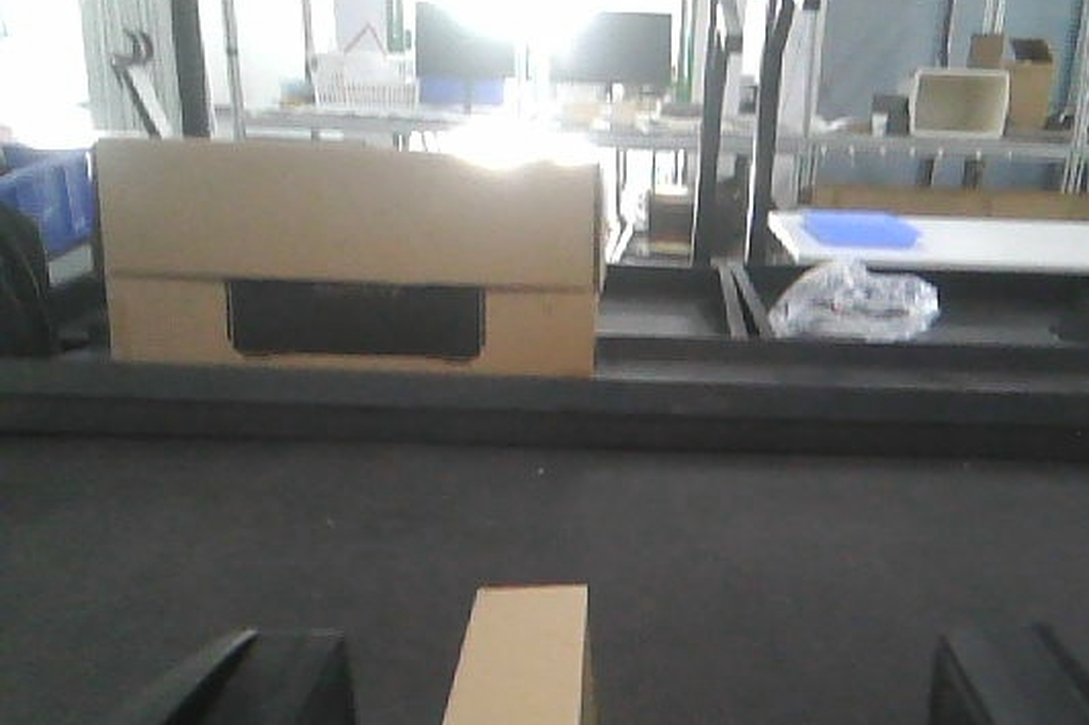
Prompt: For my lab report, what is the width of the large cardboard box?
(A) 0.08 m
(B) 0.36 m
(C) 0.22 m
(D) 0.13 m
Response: C

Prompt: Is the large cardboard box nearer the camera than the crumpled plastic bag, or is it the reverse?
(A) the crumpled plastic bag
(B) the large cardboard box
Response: B

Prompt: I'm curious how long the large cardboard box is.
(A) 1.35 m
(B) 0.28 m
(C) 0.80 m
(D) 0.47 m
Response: D

